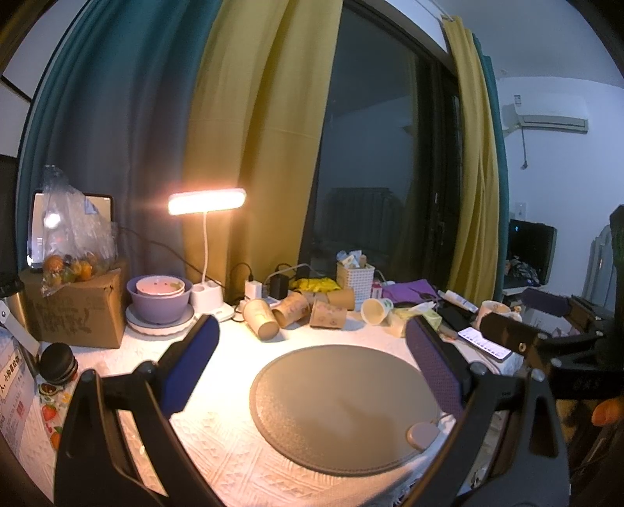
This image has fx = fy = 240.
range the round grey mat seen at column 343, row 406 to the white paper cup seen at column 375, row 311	12.8 in.
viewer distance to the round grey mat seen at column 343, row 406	12.2 in.
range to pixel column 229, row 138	19.5 in.
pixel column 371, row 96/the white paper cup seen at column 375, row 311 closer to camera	The white paper cup seen at column 375, row 311.
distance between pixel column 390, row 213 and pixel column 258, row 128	32.7 in.
